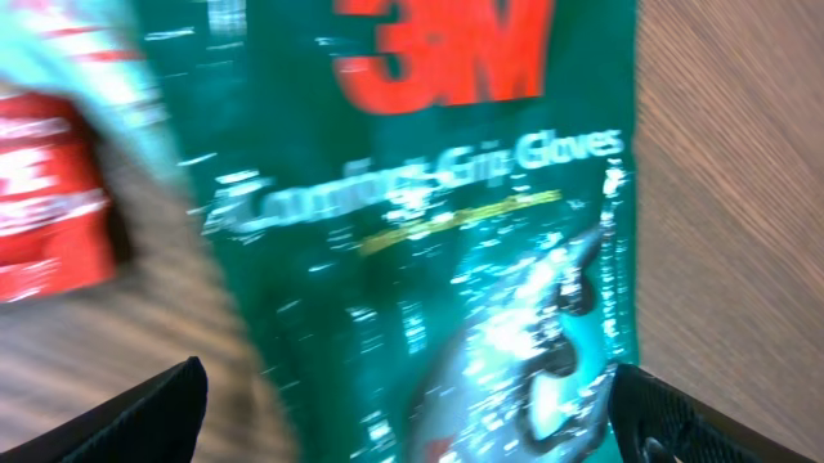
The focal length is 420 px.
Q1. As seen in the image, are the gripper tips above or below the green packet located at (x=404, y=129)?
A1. In the image, the gripper tips are below the green packet located at (x=404, y=129).

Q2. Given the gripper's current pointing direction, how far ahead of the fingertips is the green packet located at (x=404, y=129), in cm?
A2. Estimated 6 centimetres.

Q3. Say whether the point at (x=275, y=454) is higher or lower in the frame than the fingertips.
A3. The point at (x=275, y=454) is lower in the frame.

